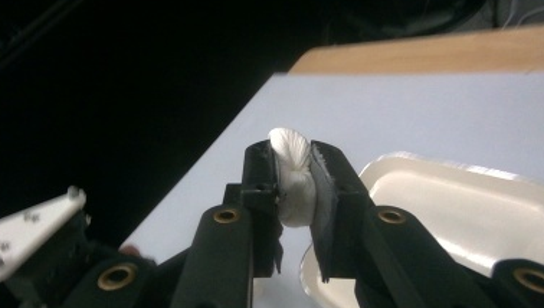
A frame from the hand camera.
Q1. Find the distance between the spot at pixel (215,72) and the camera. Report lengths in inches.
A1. approximately 43 inches

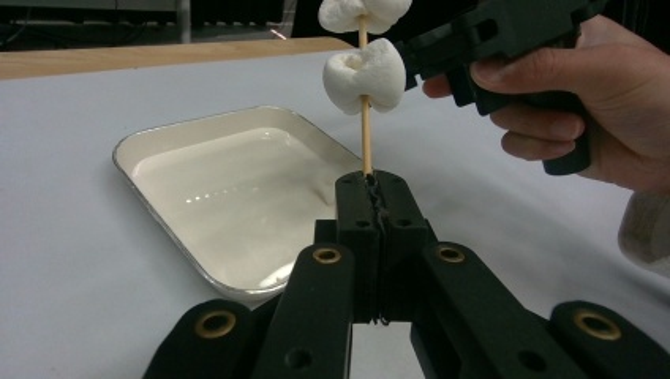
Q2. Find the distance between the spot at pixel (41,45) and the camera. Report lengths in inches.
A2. approximately 57 inches

